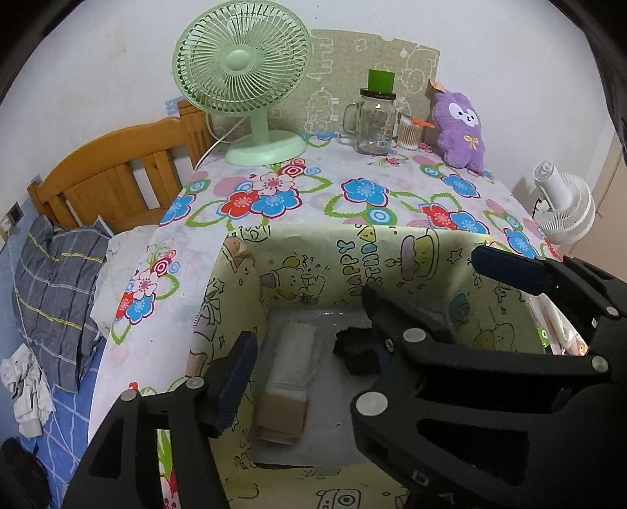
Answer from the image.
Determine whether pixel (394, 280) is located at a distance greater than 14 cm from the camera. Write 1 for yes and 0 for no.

1

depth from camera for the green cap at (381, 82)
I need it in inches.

About 13.3 in

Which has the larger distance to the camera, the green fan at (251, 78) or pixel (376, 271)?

The green fan at (251, 78)

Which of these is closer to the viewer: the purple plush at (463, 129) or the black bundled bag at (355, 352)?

The black bundled bag

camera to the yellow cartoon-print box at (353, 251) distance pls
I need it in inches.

About 6.2 in

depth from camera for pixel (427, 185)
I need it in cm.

About 38.1 cm

